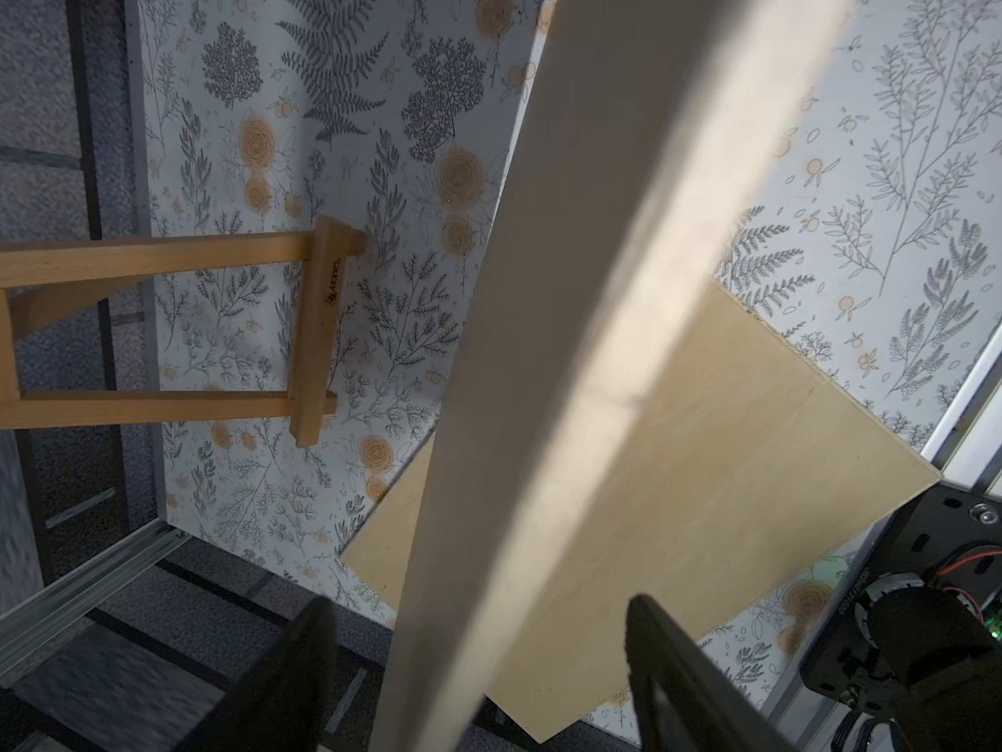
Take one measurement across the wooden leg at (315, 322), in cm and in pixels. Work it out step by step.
True size ≈ 19.1 cm
Edges: (297, 445), (331, 219)
Size in pixels = sqrt((331 - 297)^2 + (445 - 219)^2) = 229 px
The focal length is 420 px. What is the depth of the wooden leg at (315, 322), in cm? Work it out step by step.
Depth = focal length * true size / size in pixels = 420 * 19.1 / 229 = 35.0 cm
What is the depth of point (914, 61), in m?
0.248
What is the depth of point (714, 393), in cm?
32.0
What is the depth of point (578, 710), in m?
0.439
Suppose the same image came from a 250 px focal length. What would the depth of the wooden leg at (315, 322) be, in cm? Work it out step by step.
Depth = focal length * true size / size in pixels = 250 * 19.1 / 229 = 20.9 cm
